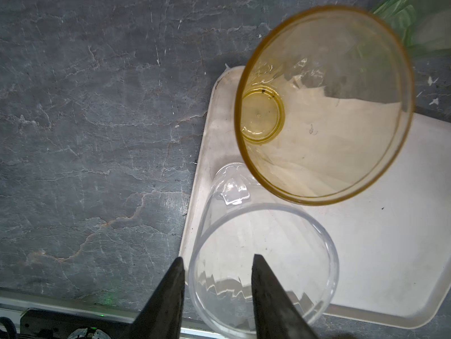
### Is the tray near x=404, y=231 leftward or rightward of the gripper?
Right.

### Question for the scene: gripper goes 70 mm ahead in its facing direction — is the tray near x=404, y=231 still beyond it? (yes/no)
Yes.

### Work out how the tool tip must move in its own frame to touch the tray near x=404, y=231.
Right by 254 mm; down by 108 mm; forward by 129 mm.

